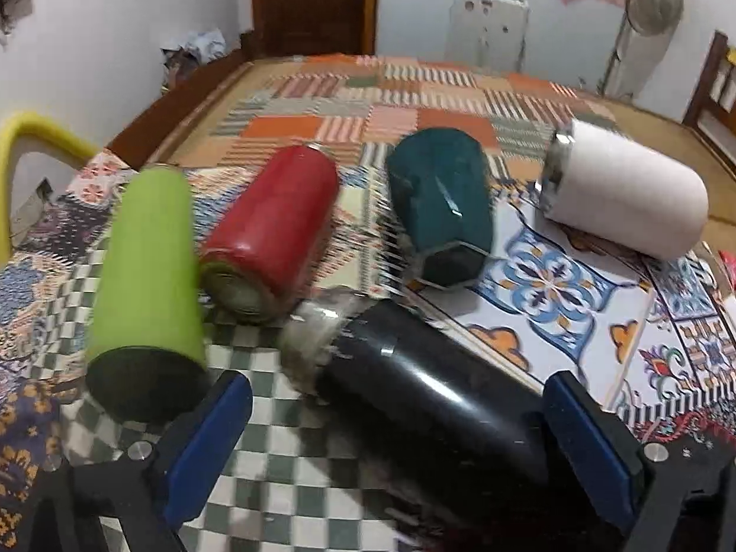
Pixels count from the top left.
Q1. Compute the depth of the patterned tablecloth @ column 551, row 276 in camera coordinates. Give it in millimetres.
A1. 237 mm

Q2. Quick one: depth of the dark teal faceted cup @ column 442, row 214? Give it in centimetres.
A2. 19.2 cm

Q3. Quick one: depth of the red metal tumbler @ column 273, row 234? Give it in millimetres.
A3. 178 mm

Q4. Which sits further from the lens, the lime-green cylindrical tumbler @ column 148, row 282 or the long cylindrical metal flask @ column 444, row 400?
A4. the lime-green cylindrical tumbler

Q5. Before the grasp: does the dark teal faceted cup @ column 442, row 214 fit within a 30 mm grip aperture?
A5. no

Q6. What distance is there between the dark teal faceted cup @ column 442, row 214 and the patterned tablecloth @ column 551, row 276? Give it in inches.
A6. 3.9 in

